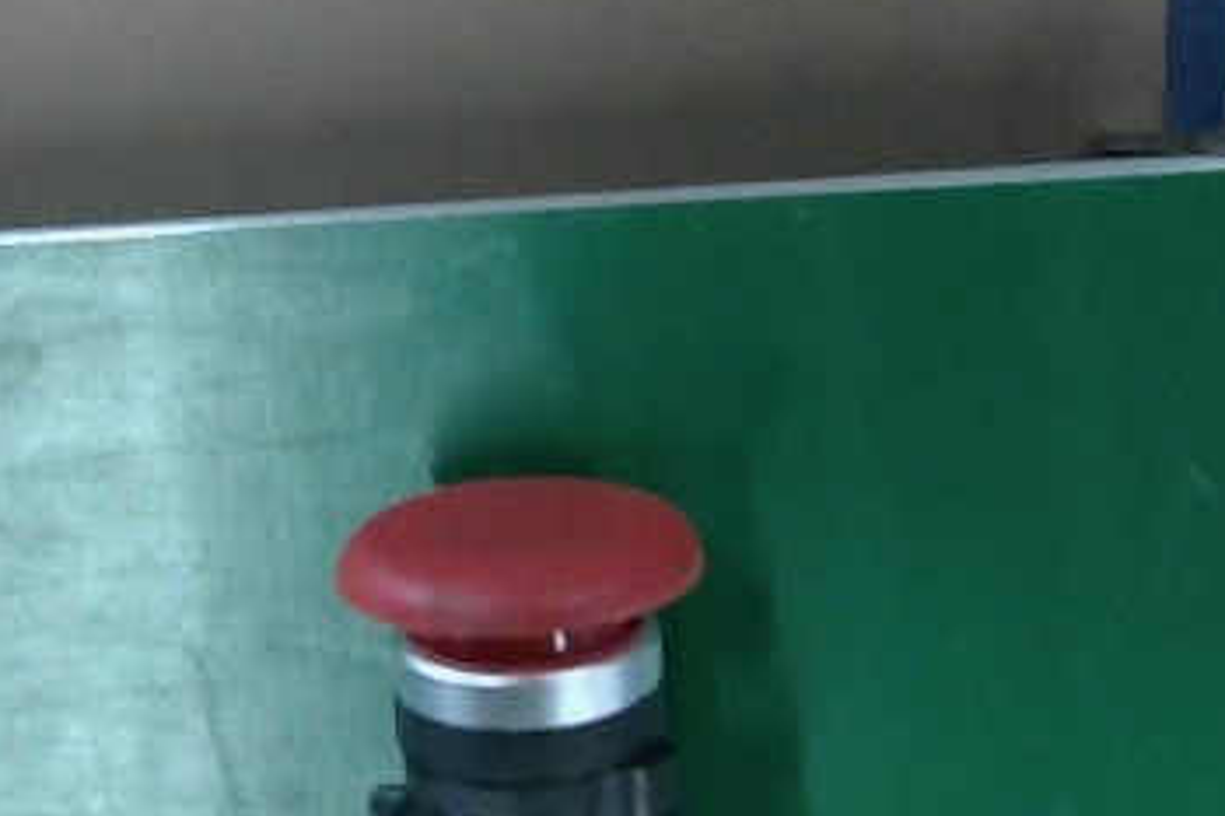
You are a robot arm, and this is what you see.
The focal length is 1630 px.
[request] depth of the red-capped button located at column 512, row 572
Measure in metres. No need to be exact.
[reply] It's 0.17m away.
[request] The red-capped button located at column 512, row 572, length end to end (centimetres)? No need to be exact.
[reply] Roughly 4cm.
